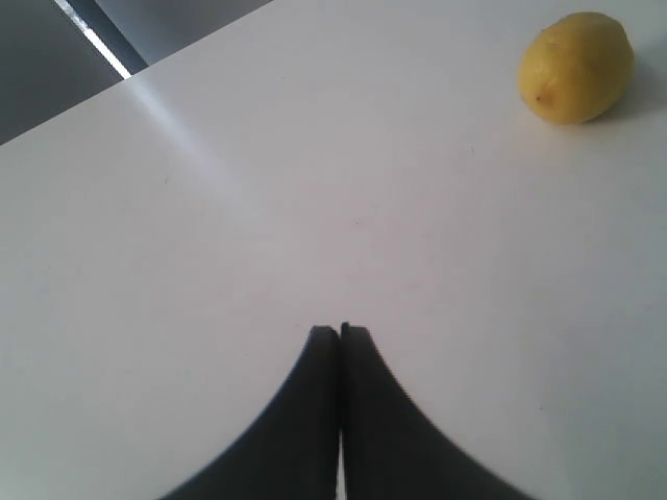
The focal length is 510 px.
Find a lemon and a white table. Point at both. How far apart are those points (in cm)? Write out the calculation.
Lemon: at (575, 68), depth ≈ 26.7 cm
White table: at (314, 208), depth ≈ 36.1 cm
Offset in the image plane ≈ 15.5 cm
Depth offset = 36.1 - 26.7 = 9.4 cm
Total distance = √(offset in the image plane² + depth offset²) = √(15.5² + 9.4²) = 18.1 cm
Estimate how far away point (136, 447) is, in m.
0.290
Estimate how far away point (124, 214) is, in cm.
48.1
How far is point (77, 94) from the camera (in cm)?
92.2
